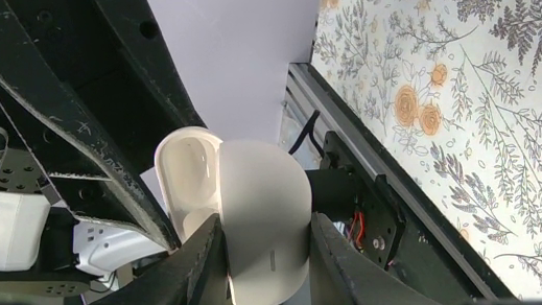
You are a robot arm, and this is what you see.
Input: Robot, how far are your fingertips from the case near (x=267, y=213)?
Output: 2.7 centimeters
